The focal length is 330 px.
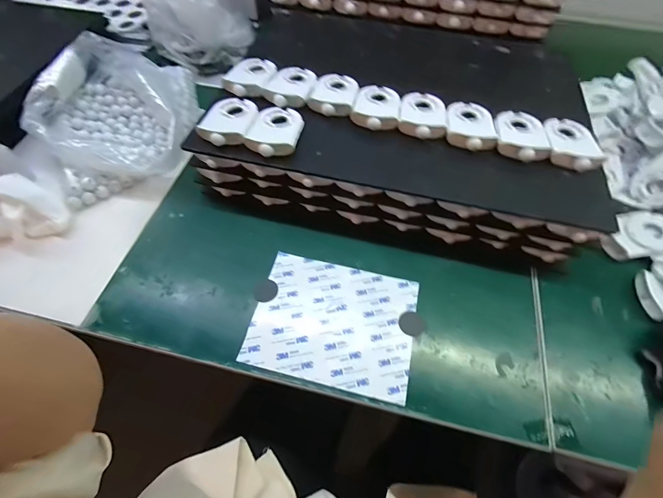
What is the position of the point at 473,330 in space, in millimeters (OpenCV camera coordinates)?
(157, 90, 365)

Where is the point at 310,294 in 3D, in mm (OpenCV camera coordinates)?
(-24, 53, 384)

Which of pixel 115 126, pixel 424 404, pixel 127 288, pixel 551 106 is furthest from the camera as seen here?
pixel 115 126

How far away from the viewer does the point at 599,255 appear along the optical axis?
42.1 cm

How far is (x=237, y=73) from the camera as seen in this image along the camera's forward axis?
1.498 feet

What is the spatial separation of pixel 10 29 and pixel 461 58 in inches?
30.49

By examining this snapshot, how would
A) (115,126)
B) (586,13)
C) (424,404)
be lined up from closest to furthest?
(424,404) < (115,126) < (586,13)

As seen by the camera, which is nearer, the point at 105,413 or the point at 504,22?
the point at 105,413

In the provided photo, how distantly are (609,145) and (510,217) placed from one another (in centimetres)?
25.5

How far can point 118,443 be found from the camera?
42.3cm

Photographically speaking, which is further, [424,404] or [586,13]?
[586,13]

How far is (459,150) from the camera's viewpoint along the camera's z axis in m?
0.405

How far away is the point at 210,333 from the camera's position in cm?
35.2

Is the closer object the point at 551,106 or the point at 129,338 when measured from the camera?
the point at 129,338

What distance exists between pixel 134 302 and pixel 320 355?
8.51 inches

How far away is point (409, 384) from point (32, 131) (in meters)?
0.546

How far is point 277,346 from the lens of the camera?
350mm

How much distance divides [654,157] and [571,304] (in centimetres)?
26.7

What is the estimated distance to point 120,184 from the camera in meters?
0.454

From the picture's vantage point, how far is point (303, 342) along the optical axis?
353 millimetres

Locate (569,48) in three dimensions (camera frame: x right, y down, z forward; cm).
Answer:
(105.9, -89.1, 147.0)

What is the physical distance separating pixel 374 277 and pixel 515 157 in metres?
0.217

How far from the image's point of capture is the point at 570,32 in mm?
1442
